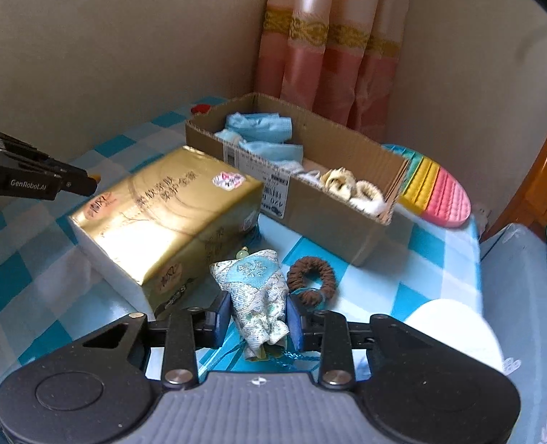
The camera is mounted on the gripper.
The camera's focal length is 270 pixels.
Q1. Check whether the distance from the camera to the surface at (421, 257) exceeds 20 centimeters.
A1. Yes.

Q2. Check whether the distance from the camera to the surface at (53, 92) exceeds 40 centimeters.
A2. No.

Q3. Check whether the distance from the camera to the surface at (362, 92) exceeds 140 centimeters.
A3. No.

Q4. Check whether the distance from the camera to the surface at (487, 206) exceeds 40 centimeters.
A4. Yes.

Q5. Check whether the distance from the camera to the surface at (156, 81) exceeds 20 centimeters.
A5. Yes.

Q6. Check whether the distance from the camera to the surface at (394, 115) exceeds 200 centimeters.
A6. No.

